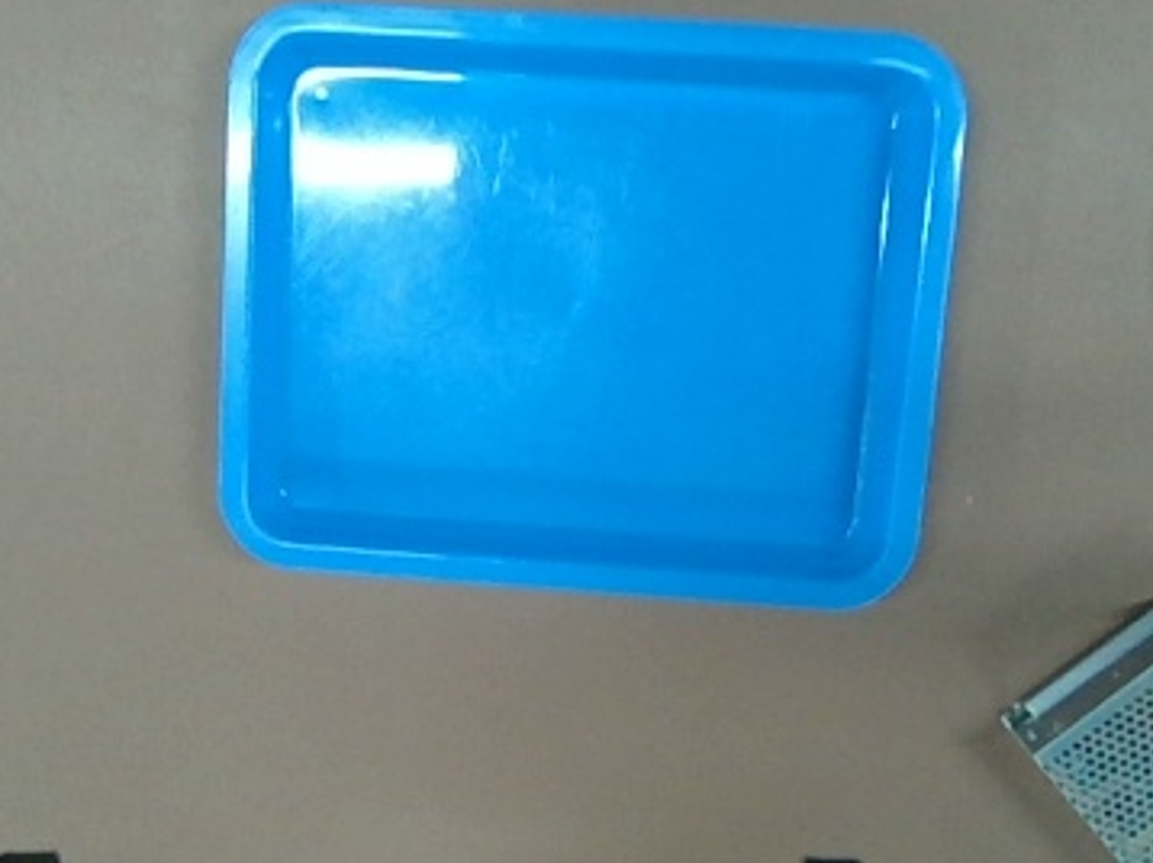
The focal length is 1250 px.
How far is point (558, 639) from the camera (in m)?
0.633
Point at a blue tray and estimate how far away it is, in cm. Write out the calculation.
Location: (587, 288)
Edge pixels: (227, 278), (940, 326)
Size in pixels = √((940 - 227)² + (326 - 278)²) = 715 px
Real size ≈ 33.0 cm
Depth = focal length × real size / size in pixels = 1250 × 33.0 / 715 = 57.7 cm
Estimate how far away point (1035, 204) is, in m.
0.586
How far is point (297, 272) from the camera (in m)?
0.606
